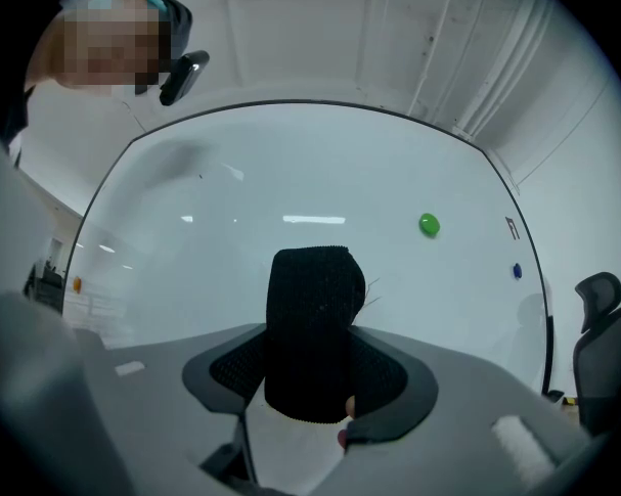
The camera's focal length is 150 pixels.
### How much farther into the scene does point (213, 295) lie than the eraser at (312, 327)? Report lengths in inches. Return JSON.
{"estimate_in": 1.6}

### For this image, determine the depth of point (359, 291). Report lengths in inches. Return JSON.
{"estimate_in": 4.3}

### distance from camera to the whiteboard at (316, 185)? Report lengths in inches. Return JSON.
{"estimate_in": 7.4}

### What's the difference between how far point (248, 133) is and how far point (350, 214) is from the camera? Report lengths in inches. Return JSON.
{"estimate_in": 2.2}

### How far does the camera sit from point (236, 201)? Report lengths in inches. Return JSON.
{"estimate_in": 6.8}

